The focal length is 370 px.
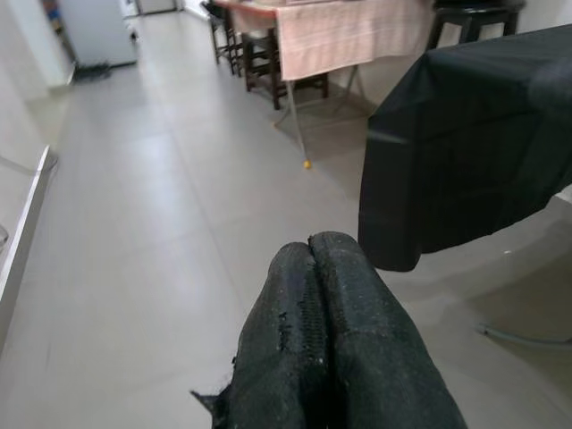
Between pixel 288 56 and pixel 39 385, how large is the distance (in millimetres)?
1111

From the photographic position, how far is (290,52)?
3.702 feet

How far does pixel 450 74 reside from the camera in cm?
52.6

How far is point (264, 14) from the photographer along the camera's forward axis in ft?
3.65

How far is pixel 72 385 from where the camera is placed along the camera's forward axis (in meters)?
0.86

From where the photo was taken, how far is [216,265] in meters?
1.13

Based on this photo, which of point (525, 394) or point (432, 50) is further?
point (525, 394)

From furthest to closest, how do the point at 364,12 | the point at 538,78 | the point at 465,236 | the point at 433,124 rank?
the point at 364,12
the point at 465,236
the point at 433,124
the point at 538,78

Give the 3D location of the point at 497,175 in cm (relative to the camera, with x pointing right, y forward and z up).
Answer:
(43.4, 76.2, 8.0)

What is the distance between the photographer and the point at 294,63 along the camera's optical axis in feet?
3.79

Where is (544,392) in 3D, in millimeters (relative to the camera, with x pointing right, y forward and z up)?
(549, 785, -386)

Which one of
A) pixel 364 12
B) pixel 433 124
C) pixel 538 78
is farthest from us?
pixel 364 12

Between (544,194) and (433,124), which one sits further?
(544,194)

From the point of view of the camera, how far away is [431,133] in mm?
613

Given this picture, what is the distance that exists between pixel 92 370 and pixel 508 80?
102.8 centimetres

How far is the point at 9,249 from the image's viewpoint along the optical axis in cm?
112.2

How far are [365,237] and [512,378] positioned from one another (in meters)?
0.46

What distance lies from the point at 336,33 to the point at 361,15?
0.326 feet

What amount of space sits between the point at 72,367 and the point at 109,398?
0.468 feet

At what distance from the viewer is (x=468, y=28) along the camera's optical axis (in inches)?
40.10

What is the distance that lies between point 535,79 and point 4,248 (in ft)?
4.47

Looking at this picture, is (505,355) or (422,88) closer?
(422,88)

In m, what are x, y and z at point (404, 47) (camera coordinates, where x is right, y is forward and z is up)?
(0.401, 1.275, 0.582)
